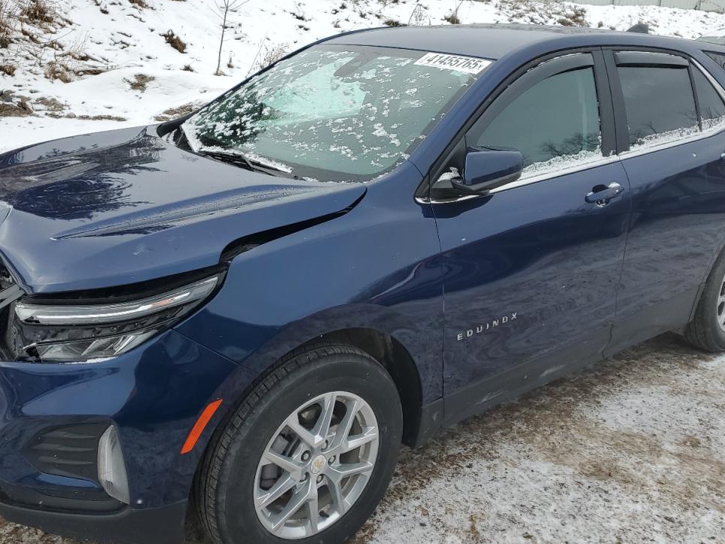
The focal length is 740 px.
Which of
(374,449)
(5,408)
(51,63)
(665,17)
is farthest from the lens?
(665,17)

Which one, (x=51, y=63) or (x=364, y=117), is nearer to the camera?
(x=364, y=117)

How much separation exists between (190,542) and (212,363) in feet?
2.93

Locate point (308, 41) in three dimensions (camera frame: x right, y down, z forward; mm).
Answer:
(-1409, -5976, 18925)

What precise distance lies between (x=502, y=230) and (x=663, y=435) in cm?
141

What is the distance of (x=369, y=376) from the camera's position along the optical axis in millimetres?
2459

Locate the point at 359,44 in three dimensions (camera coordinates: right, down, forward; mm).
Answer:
(-15, -1120, 3586)

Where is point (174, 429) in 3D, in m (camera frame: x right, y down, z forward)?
(-0.53, 0.44, 2.07)

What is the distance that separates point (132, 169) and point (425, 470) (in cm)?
170

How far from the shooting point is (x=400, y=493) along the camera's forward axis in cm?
294

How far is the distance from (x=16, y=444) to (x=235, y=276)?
76cm

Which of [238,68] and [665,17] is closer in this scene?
[238,68]

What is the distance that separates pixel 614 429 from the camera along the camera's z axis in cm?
348

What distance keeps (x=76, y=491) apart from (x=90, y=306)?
0.53m

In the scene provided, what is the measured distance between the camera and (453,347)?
2724mm

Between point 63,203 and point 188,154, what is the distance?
2.43ft

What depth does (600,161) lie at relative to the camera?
3237mm

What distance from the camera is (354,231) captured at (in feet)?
7.89

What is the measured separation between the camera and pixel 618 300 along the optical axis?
11.1ft

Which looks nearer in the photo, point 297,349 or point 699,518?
point 297,349

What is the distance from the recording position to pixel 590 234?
3.13m

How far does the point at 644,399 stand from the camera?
378 centimetres

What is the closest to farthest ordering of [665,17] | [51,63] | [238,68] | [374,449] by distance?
1. [374,449]
2. [51,63]
3. [238,68]
4. [665,17]
